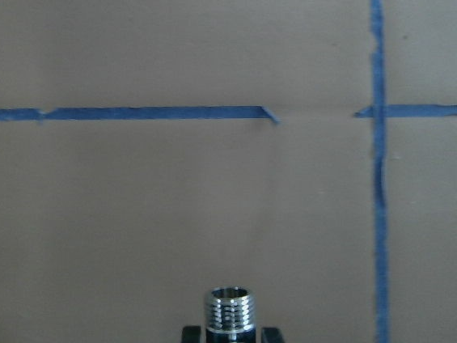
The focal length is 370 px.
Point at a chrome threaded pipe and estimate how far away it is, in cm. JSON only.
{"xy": [229, 304], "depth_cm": 14.6}
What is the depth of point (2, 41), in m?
0.306
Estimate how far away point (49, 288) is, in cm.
30.7
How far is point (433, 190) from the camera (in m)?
0.293
